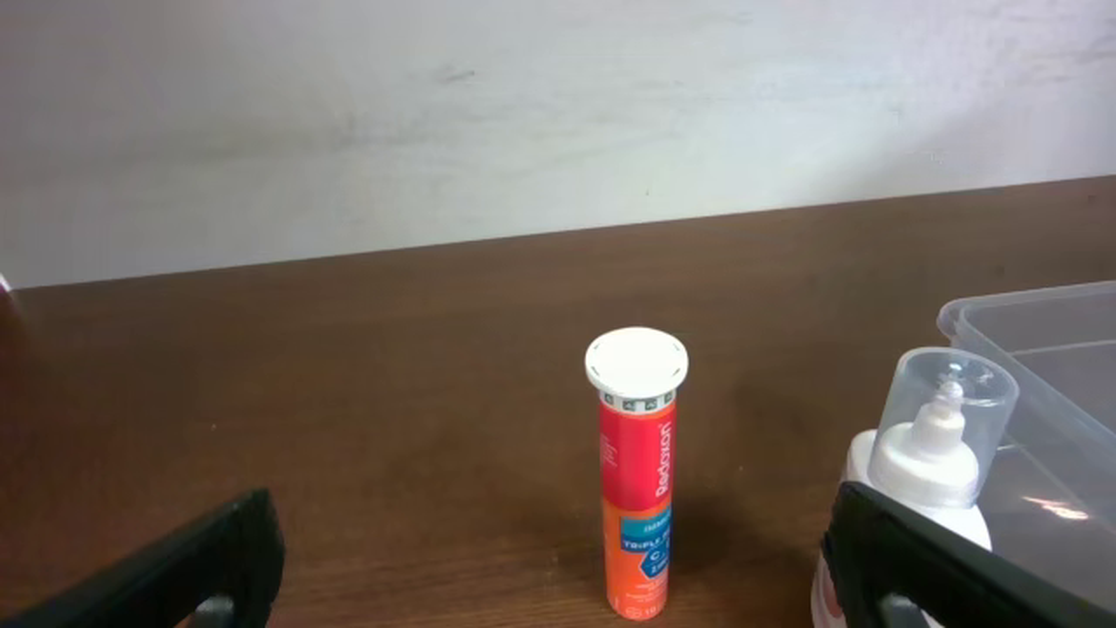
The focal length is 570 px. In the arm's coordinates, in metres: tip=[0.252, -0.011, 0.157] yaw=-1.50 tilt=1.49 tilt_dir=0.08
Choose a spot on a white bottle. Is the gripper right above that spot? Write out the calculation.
White bottle: pixel (919, 459)
Going straight down, the gripper lands: below the image
Gap right in the image ≈ 0.115 m
Gap up in the image ≈ 0.071 m
Image right, in the arm's axes = (cos(yaw), sin(yaw)) = (cos(-1.50), sin(-1.50)) = (0.071, -0.997)
Image up, in the arm's axes = (-sin(yaw), cos(yaw)) = (0.997, 0.071)
Move = gap right · image right + gap up · image up = 0.115 · (0.071, -0.997) + 0.071 · (0.997, 0.071) = (0.079, -0.110) m
Target = tip + move = (0.252, -0.011) + (0.079, -0.110) = (0.331, -0.121) m
Distance to move = √(0.079² + (-0.110)²) = 0.135 m
Lined up (within 0.02 m)? 0.135 ≥ 0.02, so no
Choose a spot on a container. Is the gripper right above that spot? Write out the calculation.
Container: pixel (1040, 330)
Going straight down, the gripper lands: below the image
Gap right in the image ≈ 0.223 m
Gap up in the image ≈ 0.161 m
Image right, in the arm's axes = (cos(yaw), sin(yaw)) = (cos(-1.50), sin(-1.50)) = (0.071, -0.997)
Image up, in the arm's axes = (-sin(yaw), cos(yaw)) = (0.997, 0.071)
Move = gap right · image right + gap up · image up = 0.223 · (0.071, -0.997) + 0.161 · (0.997, 0.071) = (0.176, -0.211) m
Target = tip + move = (0.252, -0.011) + (0.176, -0.211) = (0.428, -0.222) m
Distance to move = √(0.176² + (-0.211)²) = 0.275 m
Lined up (within 0.02 m)? 0.275 ≥ 0.02, so no
